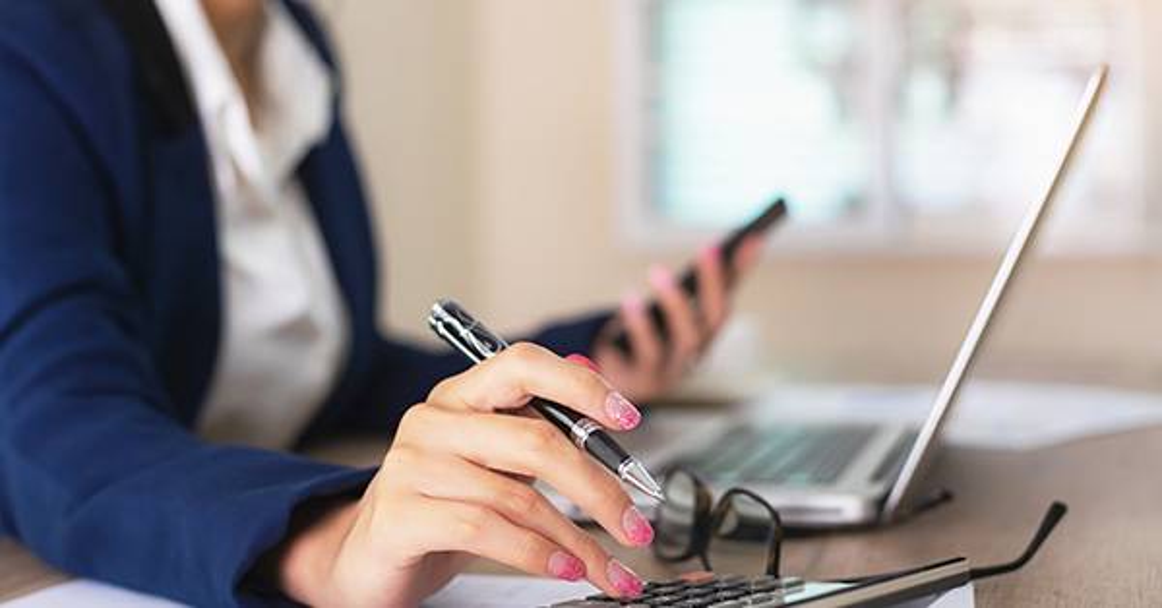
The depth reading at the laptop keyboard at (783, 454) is 4.4 ft.
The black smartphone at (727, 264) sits 5.0 ft from the camera.
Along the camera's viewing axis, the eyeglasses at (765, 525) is 3.7 ft out.
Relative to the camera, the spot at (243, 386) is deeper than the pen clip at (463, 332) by 1.4 ft.
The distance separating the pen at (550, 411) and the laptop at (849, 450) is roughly 1.4 ft.
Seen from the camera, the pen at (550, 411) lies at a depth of 3.1 ft.
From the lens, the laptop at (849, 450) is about 4.4 ft away.
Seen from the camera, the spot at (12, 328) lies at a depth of 3.7 ft.
